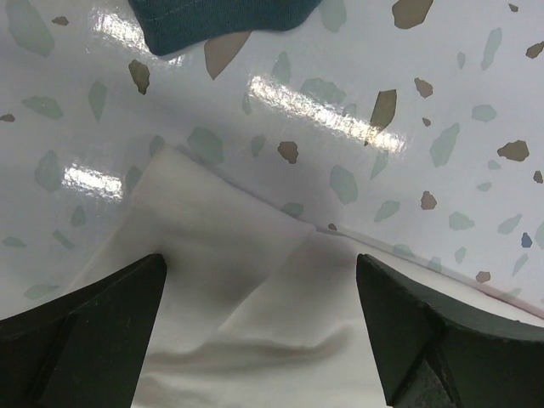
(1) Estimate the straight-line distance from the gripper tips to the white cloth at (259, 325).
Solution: 4.4cm
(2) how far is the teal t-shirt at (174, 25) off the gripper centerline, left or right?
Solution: left 2.7cm
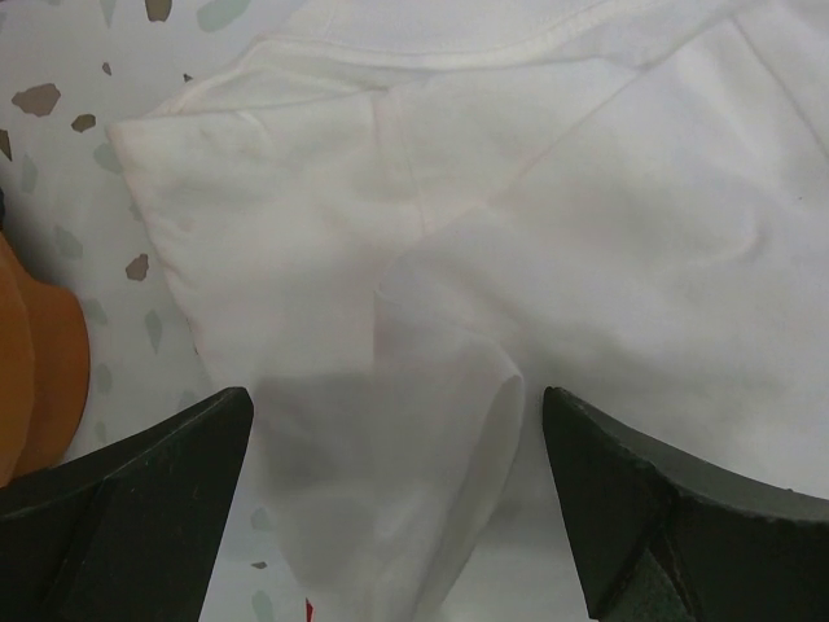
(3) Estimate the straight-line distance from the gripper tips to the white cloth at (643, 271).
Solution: 8.2cm
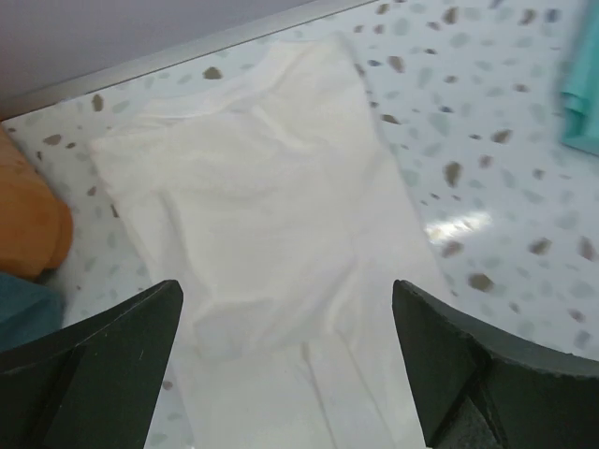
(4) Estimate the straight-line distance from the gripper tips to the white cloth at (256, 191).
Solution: 21.8cm
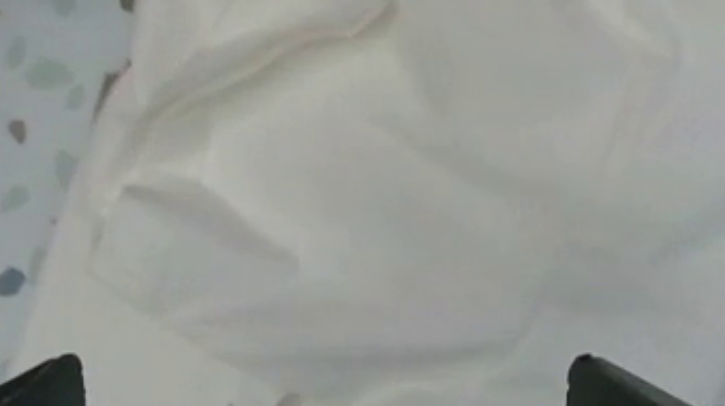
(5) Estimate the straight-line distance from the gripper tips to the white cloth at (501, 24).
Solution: 20.0cm
